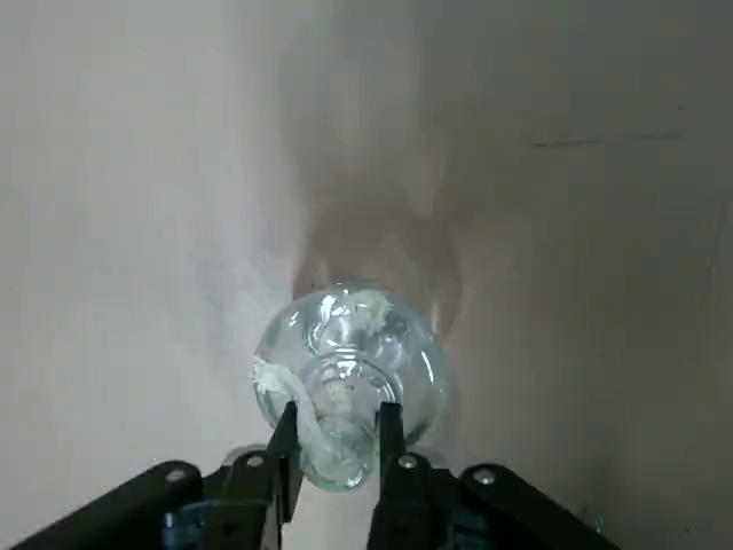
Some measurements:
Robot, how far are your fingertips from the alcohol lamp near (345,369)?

That's about 2.0 cm.

